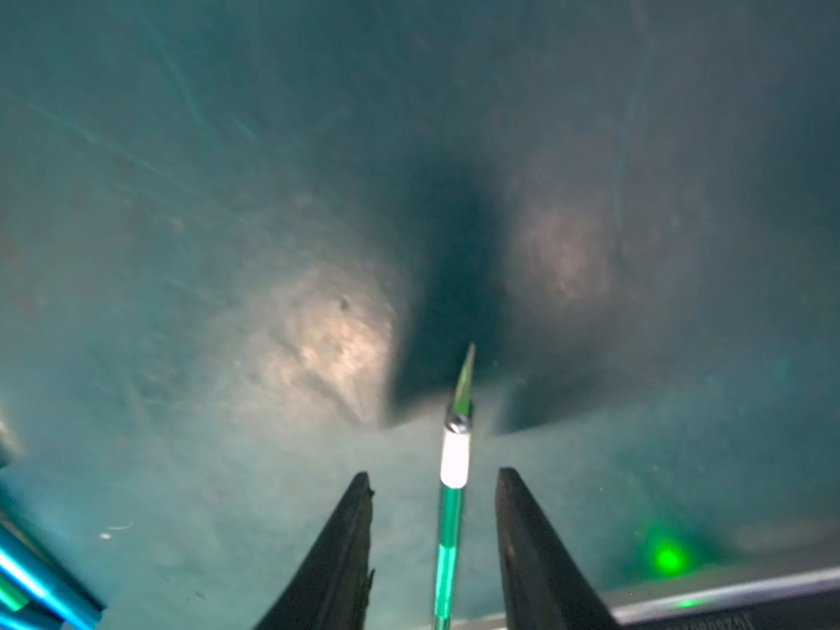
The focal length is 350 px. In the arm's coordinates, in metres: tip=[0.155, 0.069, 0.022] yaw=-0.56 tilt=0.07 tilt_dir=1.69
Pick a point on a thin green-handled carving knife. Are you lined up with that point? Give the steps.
Thin green-handled carving knife: pixel (449, 513)
Spot straight below the gripper: (432, 444)
Offset right in the picture ≈ 0.006 m
Offset up in the picture ≈ -0.026 m
Picture right, in the arm's axes = (cos(yaw), sin(yaw)) = (cos(-0.56), sin(-0.56)) = (0.847, -0.531)
Picture up, in the arm's axes = (-sin(yaw), cos(yaw)) = (0.531, 0.847)
Move = offset right × picture right + offset up × picture up = 0.006 × (0.847, -0.531) + (-0.026) × (0.531, 0.847) = (-0.009, -0.025) m
Target = tip + move = (0.155, 0.069) + (-0.009, -0.025) = (0.146, 0.044) m
Length of the move = √((-0.009)² + (-0.025)²) = 0.027 m
Lined up (within 0.02 m)? 0.027 ≥ 0.02, so no
